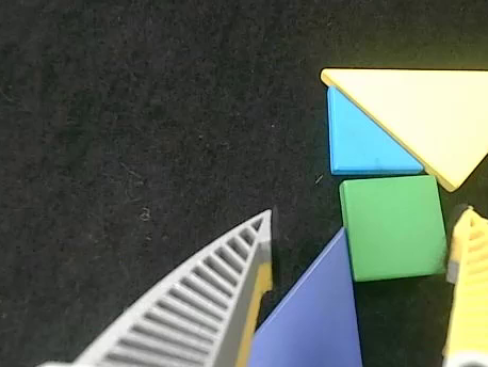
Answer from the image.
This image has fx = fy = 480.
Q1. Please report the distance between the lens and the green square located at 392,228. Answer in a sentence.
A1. The green square located at 392,228 sits about 6.8 in away.

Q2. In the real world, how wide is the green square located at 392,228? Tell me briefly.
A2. Best guess: 1.4 in.

